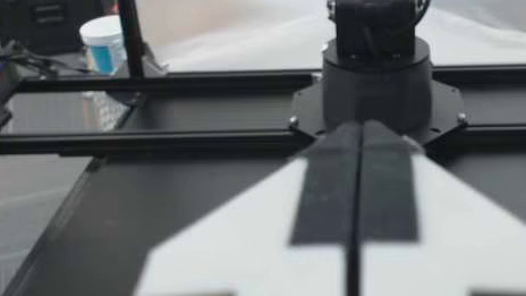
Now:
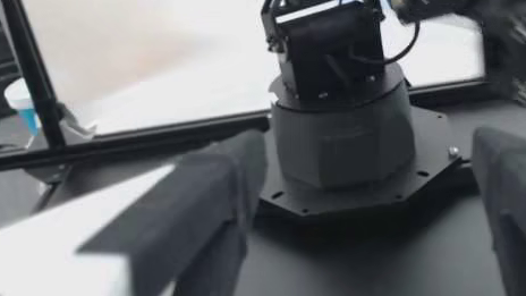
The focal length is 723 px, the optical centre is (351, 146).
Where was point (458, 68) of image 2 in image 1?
[474, 54]
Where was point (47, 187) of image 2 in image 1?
[126, 108]
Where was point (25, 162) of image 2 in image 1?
[109, 87]
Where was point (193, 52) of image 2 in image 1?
[255, 13]
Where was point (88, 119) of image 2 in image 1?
[163, 58]
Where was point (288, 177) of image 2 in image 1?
[328, 118]
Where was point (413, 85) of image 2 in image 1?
[434, 63]
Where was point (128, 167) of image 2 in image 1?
[194, 100]
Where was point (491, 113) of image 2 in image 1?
[496, 93]
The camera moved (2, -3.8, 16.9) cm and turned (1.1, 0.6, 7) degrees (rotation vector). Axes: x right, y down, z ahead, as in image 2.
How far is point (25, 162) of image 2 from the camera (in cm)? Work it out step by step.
In image 1: (109, 87)
Lens distortion: small
Without the rotation = (109, 87) rotated by (-1.1, -0.6, -7) degrees = (96, 131)
Parallax in x = 96 - 25 = 71 px
Pixels from centre = 96 - 351 = -255 px
Depth = (focal length · move right - pixels from centre · move ahead) / parallax = (723 · 2 - (-255) · 16.9) / 71 = (1446 - (-4309.5)) / 71 = 5755.5 / 71 = 81.1 cm
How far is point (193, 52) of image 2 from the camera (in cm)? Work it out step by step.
In image 1: (255, 13)
Lens distortion: small
Without the rotation = (255, 13) rotated by (-1.1, -0.6, -7) degrees = (233, 40)
Parallax in x = 233 - 193 = 40 px
Pixels from centre = 233 - 351 = -118 px
Depth = (focal length · move right - pixels from centre · move ahead) / parallax = (723 · 2 - (-118) · 16.9) / 40 = (1446 - (-1994.2)) / 40 = 3440.2 / 40 = 86.0 cm
